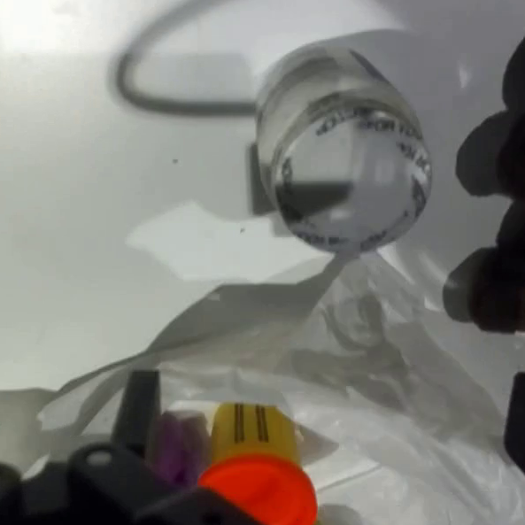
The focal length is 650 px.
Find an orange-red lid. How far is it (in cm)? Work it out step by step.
Location: (260, 481)
Edge pixels: (226, 460), (316, 517)
Apparent size = sqrt((316 - 226)**2 + (517 - 460)**2) = 107 px
Real size ~ 4.5 cm
Distance = focal length * real size / apparent size = 650 * 4.5 / 107 = 27.3 cm
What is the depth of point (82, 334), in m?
0.292
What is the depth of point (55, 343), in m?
0.294
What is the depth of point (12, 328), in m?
0.291
